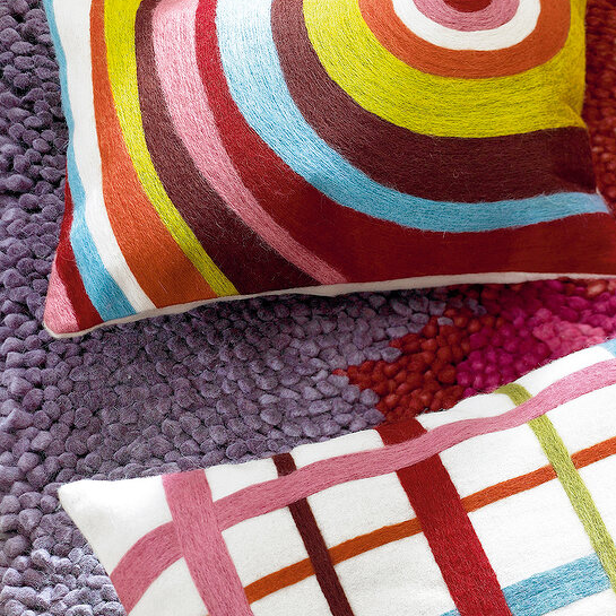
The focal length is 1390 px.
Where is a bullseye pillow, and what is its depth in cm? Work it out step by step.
Position in the image: (328, 131)
Opposite edges: (69, 171), (581, 96)
Span in pixels = √((581 − 69)² + (171 − 96)²) = 517 px
Actual span ≈ 47.0 cm
Depth = focal length × actual span / span in pixels = 1390 × 47.0 / 517 = 126.4 cm
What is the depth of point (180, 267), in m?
1.277
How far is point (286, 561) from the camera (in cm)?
110.8
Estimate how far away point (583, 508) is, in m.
1.085
